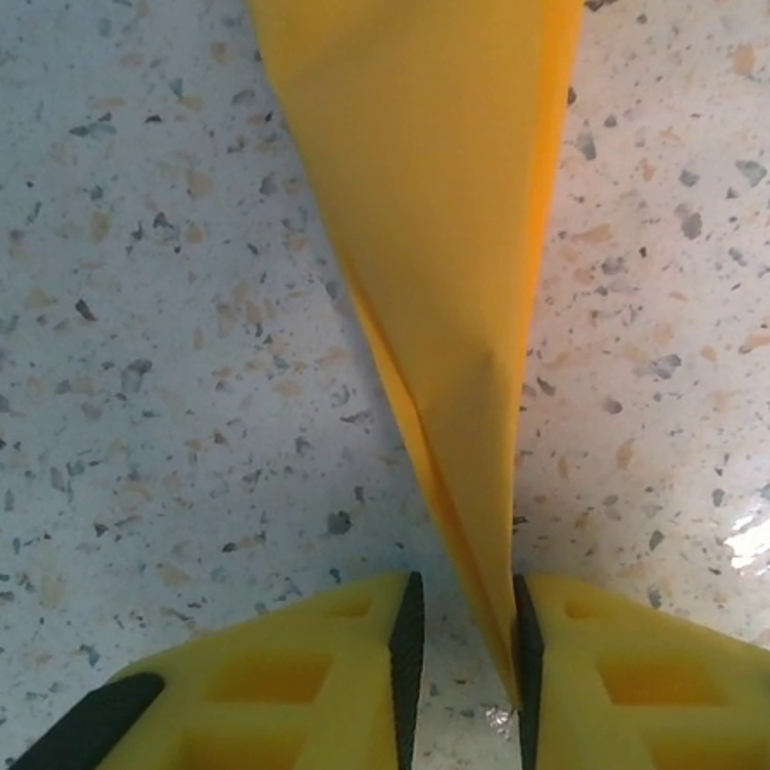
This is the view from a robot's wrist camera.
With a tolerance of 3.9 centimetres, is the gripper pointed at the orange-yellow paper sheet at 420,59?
nope

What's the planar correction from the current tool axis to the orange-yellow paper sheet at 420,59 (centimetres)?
0.6 centimetres to the left / 6.8 centimetres up

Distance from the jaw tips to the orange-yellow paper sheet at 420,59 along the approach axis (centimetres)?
2.4 centimetres

